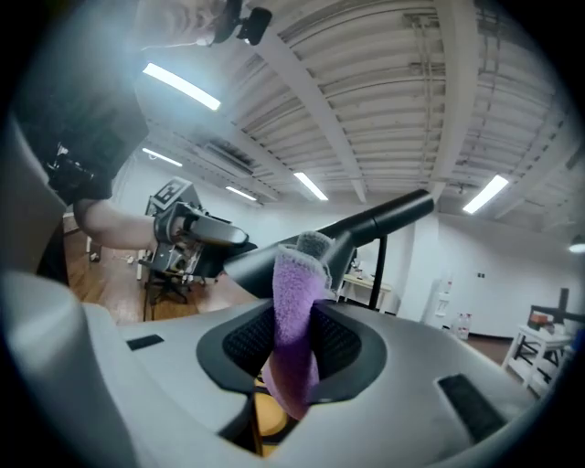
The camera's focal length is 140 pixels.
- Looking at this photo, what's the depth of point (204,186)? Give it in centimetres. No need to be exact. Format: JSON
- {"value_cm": 455}
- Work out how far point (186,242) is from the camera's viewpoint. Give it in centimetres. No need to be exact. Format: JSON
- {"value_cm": 19}
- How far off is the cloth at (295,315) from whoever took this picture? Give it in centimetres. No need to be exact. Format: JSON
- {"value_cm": 9}
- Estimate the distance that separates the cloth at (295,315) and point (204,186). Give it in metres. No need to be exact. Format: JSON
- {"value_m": 5.88}
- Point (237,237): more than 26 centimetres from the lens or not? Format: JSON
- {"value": false}
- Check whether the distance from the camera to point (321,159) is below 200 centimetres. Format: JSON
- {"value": false}
